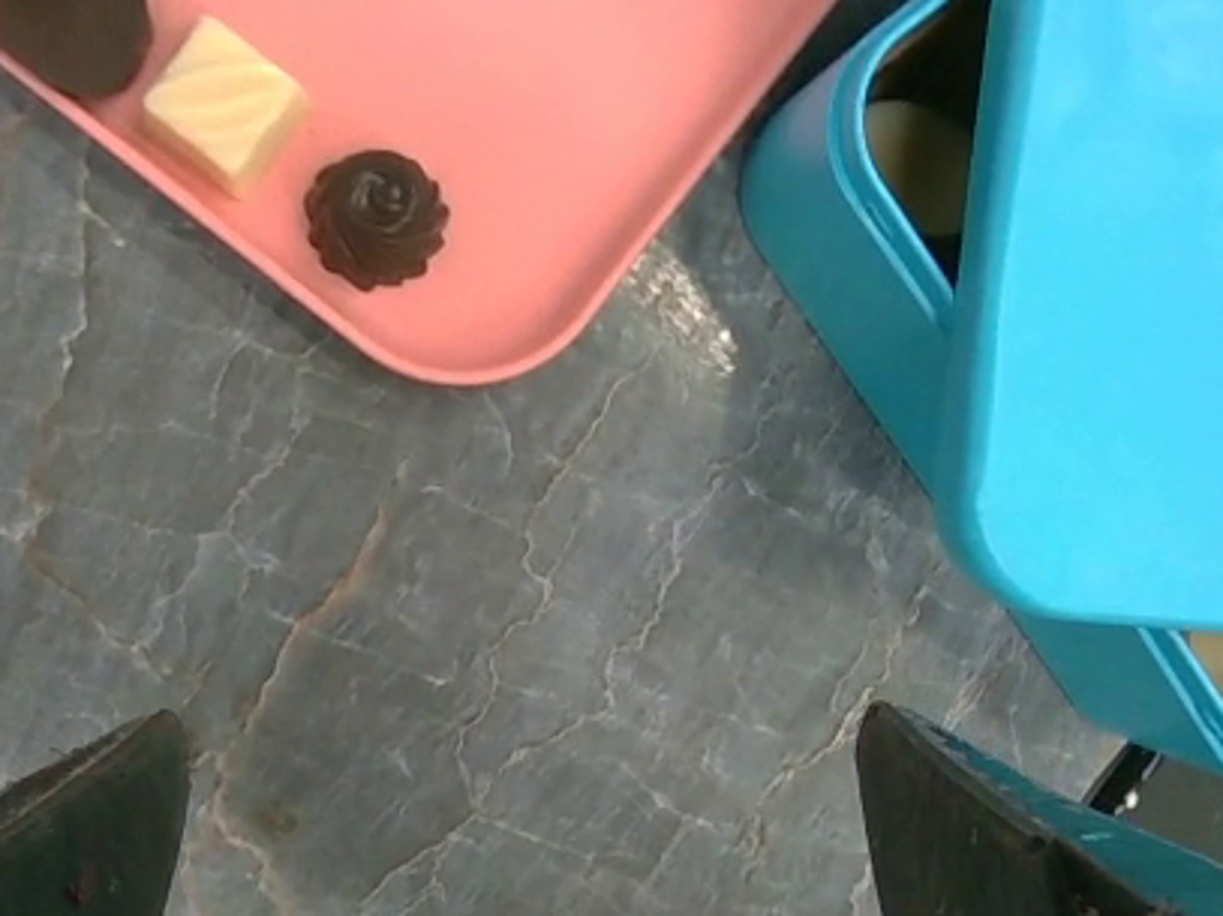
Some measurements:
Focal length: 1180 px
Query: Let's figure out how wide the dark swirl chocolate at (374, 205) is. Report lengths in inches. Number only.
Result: 1.1
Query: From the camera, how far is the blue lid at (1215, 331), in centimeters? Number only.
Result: 21.2
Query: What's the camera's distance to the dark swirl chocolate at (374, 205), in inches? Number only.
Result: 9.5
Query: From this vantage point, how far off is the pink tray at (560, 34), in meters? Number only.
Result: 0.257
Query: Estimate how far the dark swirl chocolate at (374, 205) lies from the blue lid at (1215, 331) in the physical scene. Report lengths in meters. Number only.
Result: 0.162
